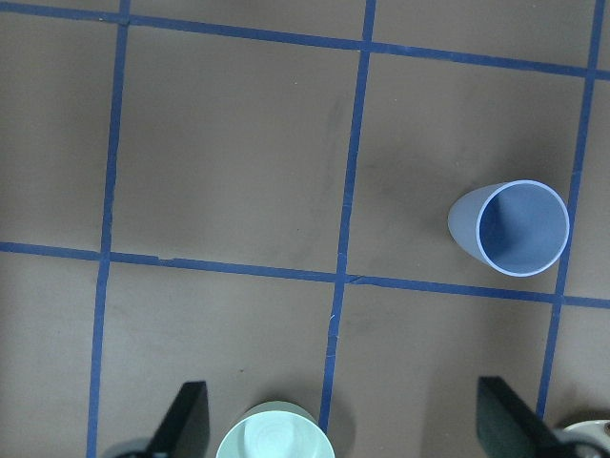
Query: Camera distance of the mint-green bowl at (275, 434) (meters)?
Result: I'd say 0.476 meters.
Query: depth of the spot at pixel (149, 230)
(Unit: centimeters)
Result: I'd estimate 45.4 centimeters.
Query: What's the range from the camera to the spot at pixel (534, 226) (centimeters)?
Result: It's roughly 40.0 centimeters from the lens.
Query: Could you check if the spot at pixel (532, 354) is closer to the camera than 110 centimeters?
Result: Yes.
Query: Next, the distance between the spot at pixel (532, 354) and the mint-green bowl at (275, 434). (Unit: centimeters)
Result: I'd say 29.0 centimeters.
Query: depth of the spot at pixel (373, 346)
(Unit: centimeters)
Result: Around 47.1 centimeters.
